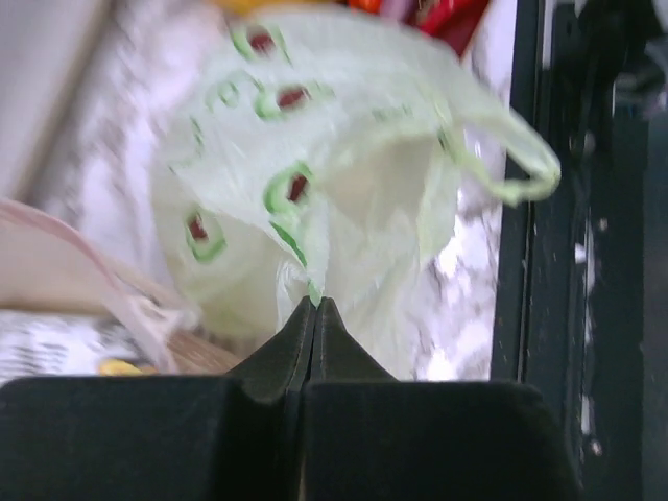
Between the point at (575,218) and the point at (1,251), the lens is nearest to the point at (1,251).
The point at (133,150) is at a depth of 48.1 centimeters.
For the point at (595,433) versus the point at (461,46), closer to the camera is the point at (595,433).
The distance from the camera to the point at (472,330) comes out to 44.5 centimeters.
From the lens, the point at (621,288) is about 44.8 centimeters away.
